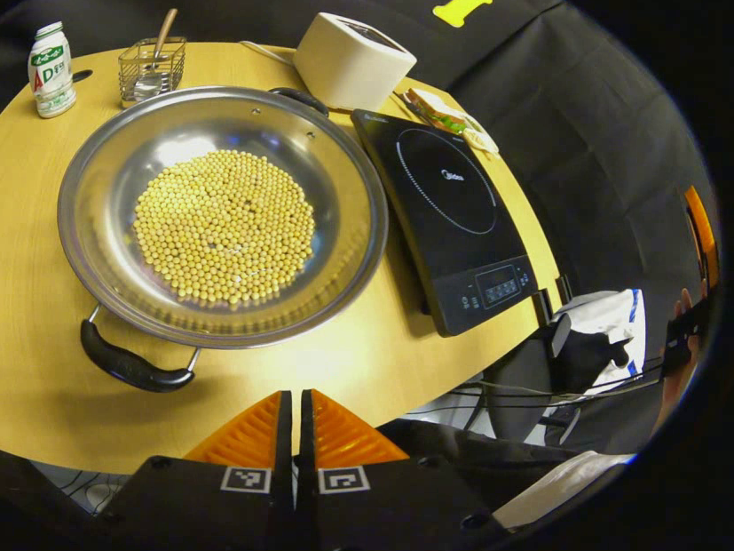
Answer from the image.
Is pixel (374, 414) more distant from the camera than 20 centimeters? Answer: Yes.
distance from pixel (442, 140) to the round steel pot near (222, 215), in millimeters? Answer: 374 millimeters.
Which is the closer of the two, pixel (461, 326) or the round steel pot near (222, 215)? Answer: The round steel pot near (222, 215).
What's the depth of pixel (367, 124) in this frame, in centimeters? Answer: 34.0 centimeters.
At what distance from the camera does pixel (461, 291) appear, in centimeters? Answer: 30.7 centimeters.
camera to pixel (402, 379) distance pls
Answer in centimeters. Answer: 29.6 centimeters.
